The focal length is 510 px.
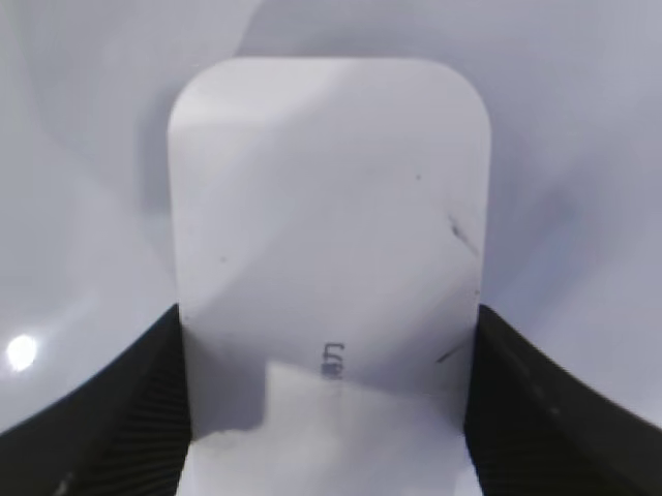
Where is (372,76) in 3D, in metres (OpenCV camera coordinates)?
(0.007, -0.027, 0.092)

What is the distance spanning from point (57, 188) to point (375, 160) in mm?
85

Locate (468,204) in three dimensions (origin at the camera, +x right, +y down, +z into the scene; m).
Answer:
(0.026, -0.005, 0.097)

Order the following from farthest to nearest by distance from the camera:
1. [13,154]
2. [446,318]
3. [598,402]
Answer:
[13,154]
[446,318]
[598,402]

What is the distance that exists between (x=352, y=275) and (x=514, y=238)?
0.070m

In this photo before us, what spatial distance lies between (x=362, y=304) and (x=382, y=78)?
43 millimetres

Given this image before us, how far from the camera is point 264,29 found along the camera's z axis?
12.5cm

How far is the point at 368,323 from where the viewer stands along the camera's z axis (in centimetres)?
10.2

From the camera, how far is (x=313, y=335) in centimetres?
10.3

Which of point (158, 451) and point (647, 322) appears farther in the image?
point (647, 322)

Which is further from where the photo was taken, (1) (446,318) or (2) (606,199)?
(2) (606,199)

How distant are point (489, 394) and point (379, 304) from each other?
0.027m

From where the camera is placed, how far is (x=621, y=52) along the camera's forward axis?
0.137m

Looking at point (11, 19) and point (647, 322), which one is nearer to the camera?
point (11, 19)

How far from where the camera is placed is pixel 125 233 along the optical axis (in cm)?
13.5

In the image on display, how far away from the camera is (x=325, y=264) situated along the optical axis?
99 mm

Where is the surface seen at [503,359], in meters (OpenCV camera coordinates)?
(0.030, 0.023, 0.091)

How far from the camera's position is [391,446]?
10.9 centimetres

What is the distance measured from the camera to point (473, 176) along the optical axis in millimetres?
95

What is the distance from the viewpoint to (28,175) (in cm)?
12.8

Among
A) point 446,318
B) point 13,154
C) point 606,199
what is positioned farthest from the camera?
point 606,199

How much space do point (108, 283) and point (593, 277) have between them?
0.142 meters

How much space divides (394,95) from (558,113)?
7.0 centimetres
